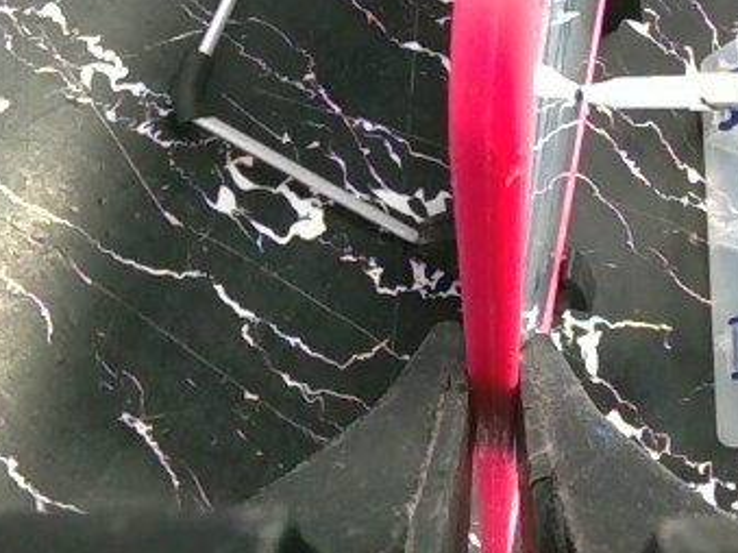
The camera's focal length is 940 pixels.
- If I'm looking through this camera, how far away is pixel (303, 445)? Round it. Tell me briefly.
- About 32 centimetres from the camera.
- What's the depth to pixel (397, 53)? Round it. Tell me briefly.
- Approximately 37 centimetres.
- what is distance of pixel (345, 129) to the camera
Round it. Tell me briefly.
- 35 centimetres from the camera.
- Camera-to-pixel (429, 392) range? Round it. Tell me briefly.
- Close to 11 centimetres.
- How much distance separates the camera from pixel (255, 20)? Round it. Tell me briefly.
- Close to 35 centimetres.
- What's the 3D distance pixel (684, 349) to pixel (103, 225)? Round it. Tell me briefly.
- I get 25 centimetres.
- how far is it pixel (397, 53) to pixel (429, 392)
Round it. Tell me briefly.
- Best guess: 28 centimetres.
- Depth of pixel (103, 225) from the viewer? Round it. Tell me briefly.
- Estimated at 31 centimetres.
